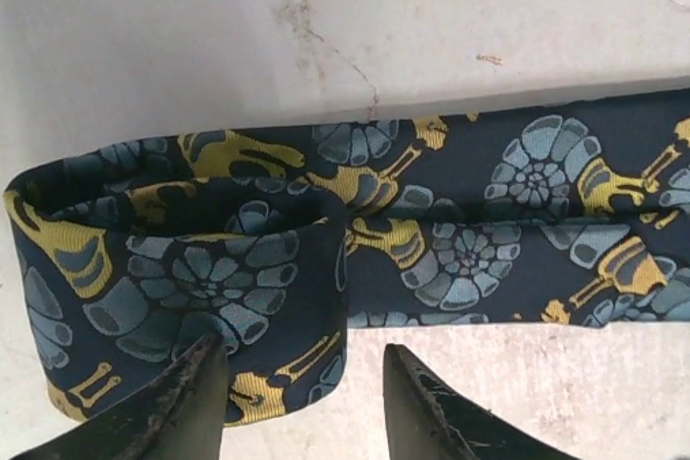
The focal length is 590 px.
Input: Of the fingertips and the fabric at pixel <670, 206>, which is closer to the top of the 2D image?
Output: the fabric at pixel <670, 206>
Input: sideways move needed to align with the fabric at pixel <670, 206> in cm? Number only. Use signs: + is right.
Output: 11
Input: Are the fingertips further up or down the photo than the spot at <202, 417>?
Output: up
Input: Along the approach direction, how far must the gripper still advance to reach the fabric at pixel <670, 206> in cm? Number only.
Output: 5
